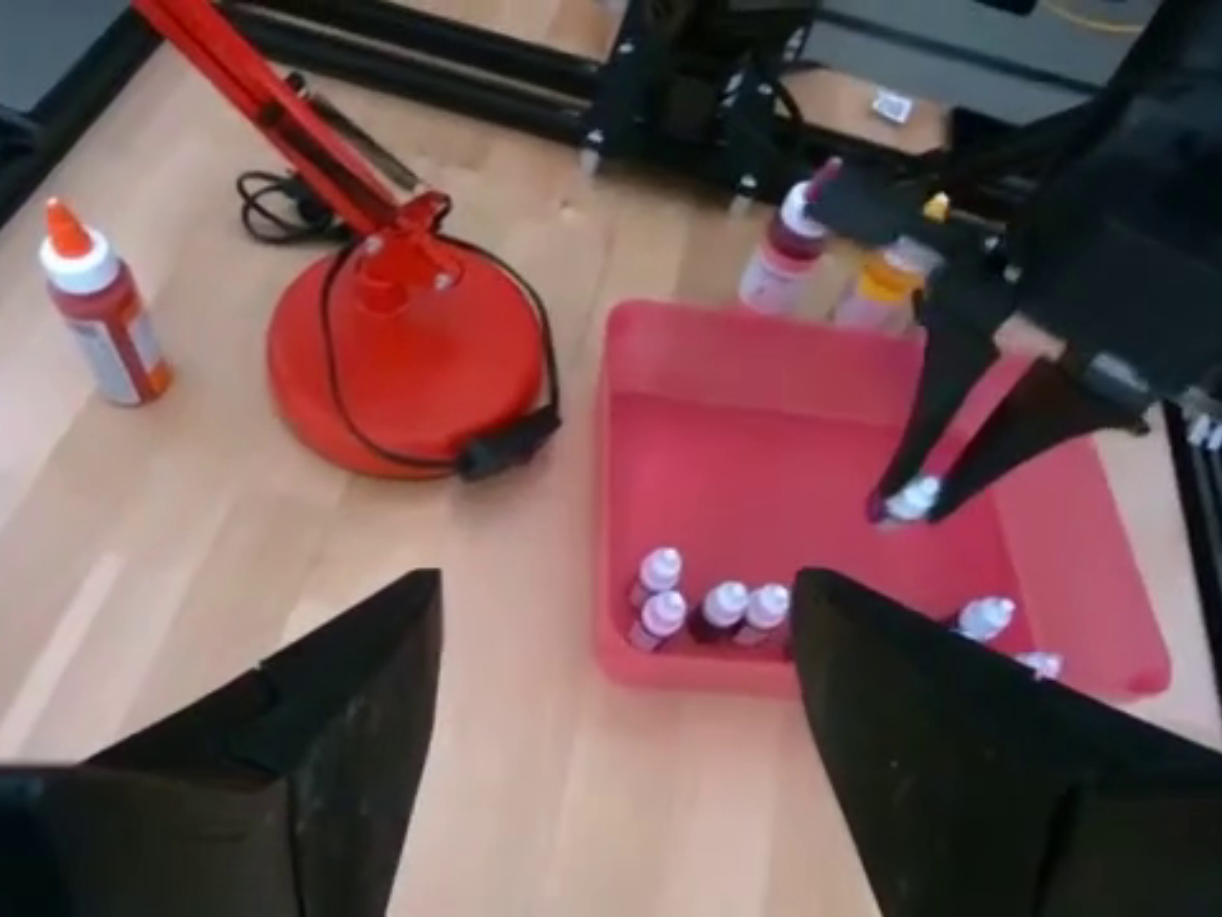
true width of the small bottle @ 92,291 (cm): 3
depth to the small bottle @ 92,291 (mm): 354
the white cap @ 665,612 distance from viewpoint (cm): 37
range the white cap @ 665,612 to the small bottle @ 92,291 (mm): 287
